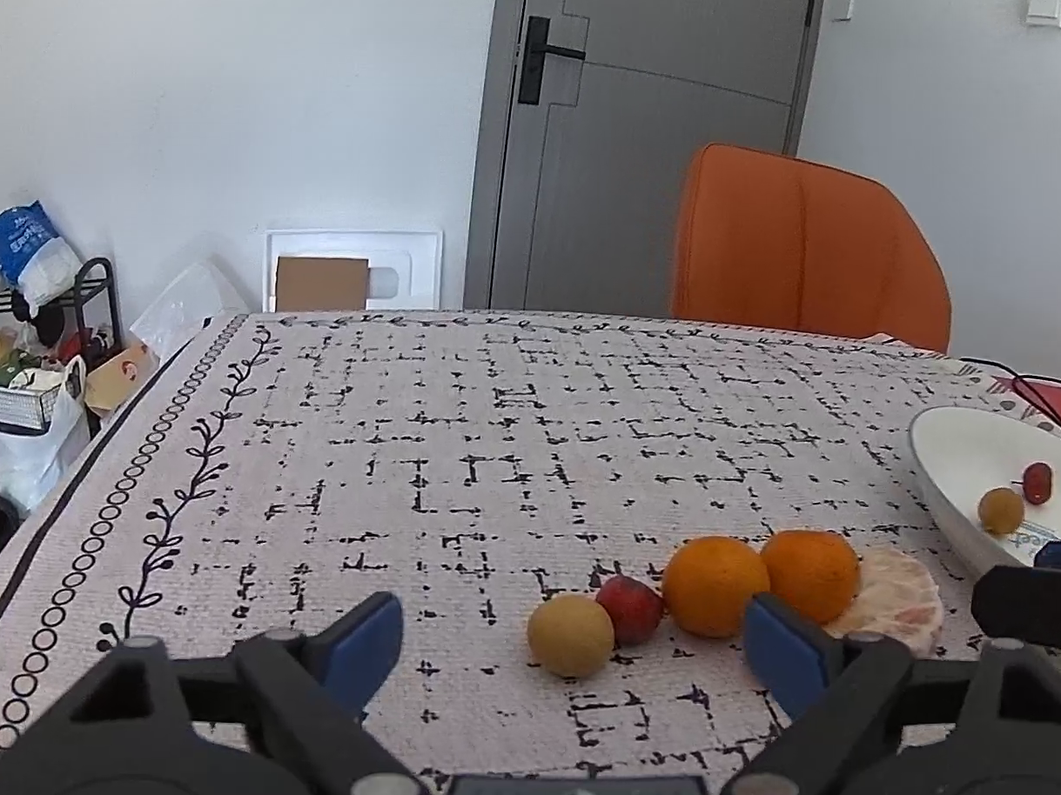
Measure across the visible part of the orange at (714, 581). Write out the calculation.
Physical span ~ 3.6 cm
Edge pixels: (681, 628), (742, 542)
Span in the image = sqrt((742 - 681)**2 + (628 - 542)**2) = 105 px
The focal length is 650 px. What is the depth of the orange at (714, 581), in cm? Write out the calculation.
Depth = focal length * physical span / span in the image = 650 * 3.6 / 105 = 22.3 cm
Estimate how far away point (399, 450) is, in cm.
30.2
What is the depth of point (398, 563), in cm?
23.2
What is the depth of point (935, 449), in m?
0.33
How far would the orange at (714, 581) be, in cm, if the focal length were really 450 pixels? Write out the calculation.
Depth = focal length * physical span / span in the image = 450 * 3.6 / 105 = 15.4 cm
